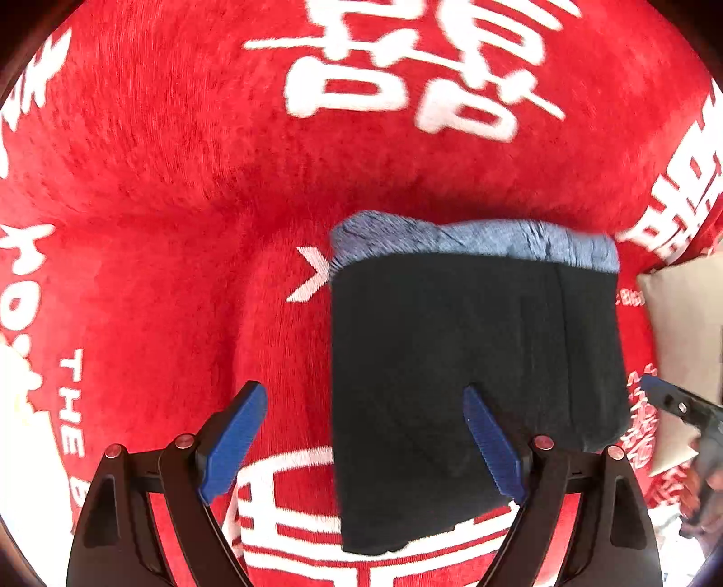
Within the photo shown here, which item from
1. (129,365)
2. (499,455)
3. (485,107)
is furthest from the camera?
(129,365)

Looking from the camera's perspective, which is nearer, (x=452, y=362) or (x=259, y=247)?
(x=452, y=362)

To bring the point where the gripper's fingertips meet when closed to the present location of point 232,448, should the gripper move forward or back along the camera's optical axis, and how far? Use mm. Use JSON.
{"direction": "back", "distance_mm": 55}

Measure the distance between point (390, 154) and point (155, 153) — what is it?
14.4 cm

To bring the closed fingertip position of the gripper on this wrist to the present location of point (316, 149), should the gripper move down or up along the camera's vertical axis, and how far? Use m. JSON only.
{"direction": "up", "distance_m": 0.123}

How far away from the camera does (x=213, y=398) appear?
0.608 feet

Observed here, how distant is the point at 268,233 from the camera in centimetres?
21.2

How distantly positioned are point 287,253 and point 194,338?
103 mm

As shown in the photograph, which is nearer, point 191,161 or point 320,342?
point 191,161

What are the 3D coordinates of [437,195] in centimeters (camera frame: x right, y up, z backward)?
(5.2, 7.8, -17.9)

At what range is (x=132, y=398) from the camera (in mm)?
153

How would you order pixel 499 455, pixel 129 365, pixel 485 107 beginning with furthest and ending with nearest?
pixel 129 365 > pixel 485 107 > pixel 499 455

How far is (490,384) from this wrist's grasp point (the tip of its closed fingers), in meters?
0.068

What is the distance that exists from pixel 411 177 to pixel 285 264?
11.8 centimetres

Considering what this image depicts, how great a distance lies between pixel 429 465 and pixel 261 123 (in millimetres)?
195

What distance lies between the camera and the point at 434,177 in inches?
6.37

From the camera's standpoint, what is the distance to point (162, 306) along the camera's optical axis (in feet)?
0.595

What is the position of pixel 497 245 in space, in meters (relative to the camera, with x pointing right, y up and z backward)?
(0.087, 0.040, -0.163)

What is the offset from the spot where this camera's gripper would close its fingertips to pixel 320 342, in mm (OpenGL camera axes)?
(-32, 10, -74)

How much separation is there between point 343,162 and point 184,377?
0.189 m

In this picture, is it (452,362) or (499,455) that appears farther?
(452,362)

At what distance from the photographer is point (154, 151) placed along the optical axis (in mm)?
111

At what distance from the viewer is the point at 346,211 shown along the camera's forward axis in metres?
0.196

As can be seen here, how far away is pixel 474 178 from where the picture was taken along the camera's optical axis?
0.519 ft

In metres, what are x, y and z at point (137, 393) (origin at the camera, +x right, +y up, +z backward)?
(-0.176, -0.066, -0.156)

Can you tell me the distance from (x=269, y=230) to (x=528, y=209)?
20.8 cm

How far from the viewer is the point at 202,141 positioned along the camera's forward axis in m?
0.116
